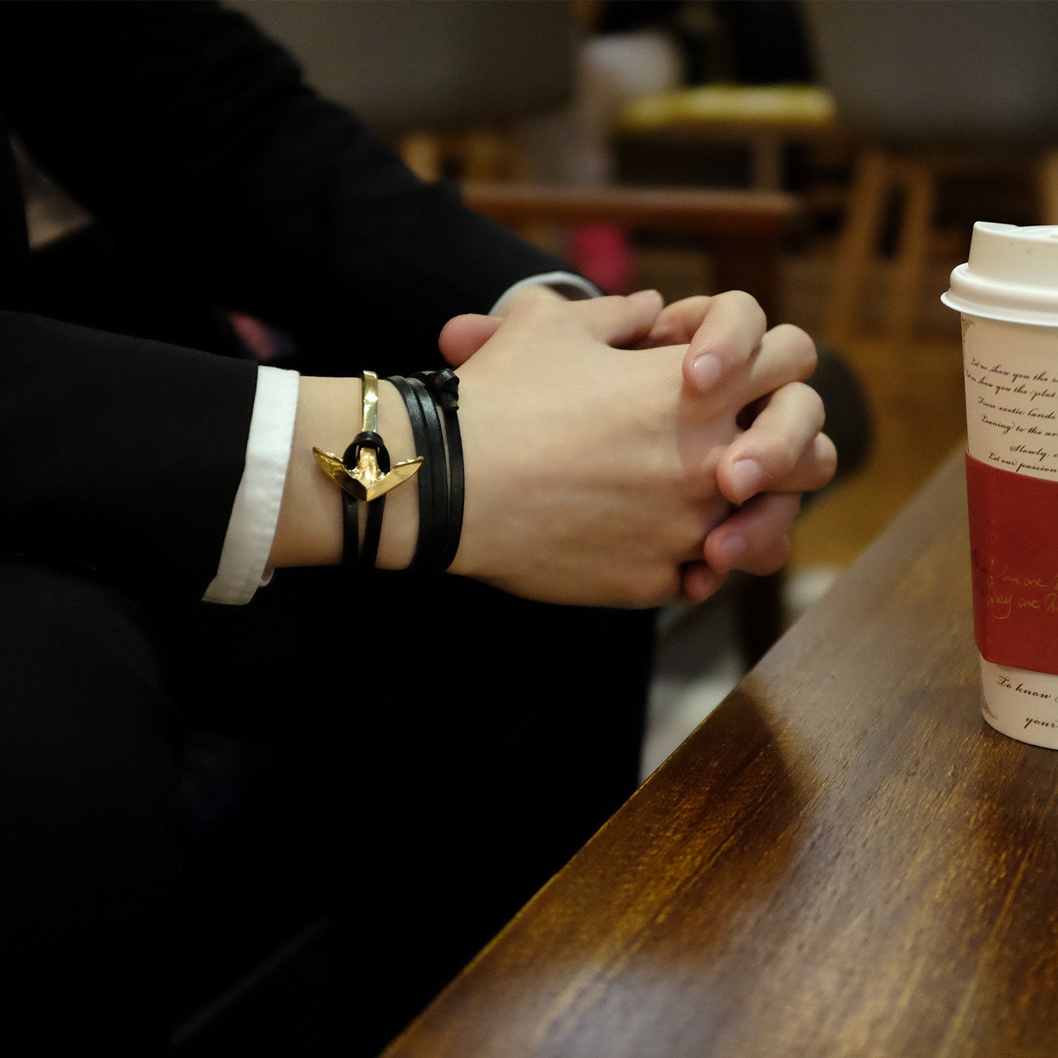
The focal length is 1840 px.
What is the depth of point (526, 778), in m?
0.659
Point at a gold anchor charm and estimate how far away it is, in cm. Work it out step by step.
Pixel: (366, 456)
Endpoints: (365, 501), (369, 372)
Apparent span = √((369 - 365)² + (501 - 372)²) = 129 px
Real span ≈ 4.1 cm
Depth = focal length × real span / apparent span = 1840 × 4.1 / 129 = 58.5 cm
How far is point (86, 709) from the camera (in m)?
0.499
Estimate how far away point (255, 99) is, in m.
0.813
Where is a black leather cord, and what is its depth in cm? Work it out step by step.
Pixel: (453, 452)
Endpoints: (444, 369), (451, 564)
Apparent span = √((451 - 444)² + (564 - 369)²) = 195 px
Real span ≈ 6.2 cm
Depth = focal length × real span / apparent span = 1840 × 6.2 / 195 = 58.5 cm
